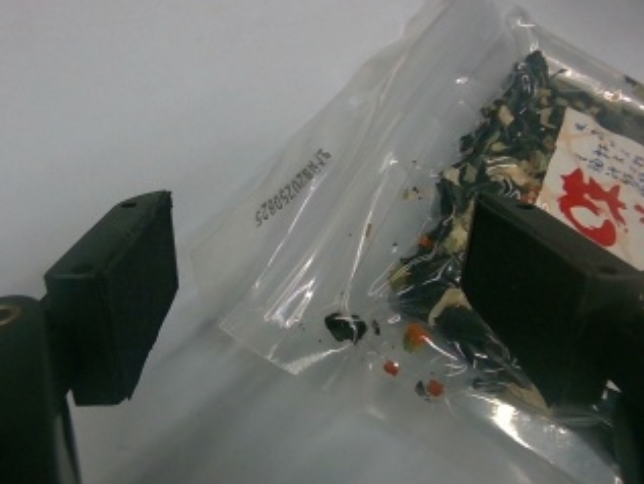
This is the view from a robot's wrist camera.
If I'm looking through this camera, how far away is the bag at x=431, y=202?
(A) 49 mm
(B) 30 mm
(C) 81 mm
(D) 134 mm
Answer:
D
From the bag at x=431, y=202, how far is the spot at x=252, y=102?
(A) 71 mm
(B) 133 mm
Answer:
A
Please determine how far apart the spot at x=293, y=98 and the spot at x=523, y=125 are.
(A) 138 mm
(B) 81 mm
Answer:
B
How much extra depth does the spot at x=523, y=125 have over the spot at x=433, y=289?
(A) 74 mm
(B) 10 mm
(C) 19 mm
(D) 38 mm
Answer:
D
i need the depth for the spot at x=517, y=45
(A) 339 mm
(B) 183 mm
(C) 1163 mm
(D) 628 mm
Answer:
B
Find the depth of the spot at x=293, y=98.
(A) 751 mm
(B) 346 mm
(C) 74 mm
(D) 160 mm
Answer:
D
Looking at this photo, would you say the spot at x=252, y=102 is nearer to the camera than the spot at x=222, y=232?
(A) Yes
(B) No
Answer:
B
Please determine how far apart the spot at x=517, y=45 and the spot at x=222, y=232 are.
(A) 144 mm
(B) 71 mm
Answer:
A
